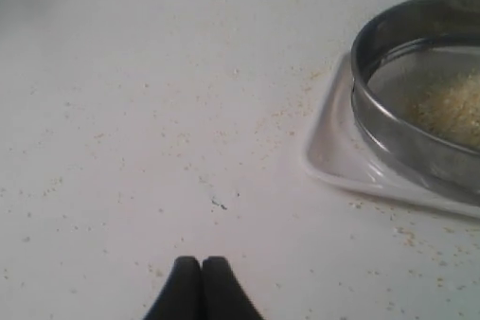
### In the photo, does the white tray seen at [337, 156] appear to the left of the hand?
nope

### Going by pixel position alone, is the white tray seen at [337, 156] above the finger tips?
yep

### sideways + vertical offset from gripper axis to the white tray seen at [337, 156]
108 mm to the right and 46 mm down

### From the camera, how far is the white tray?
355 mm

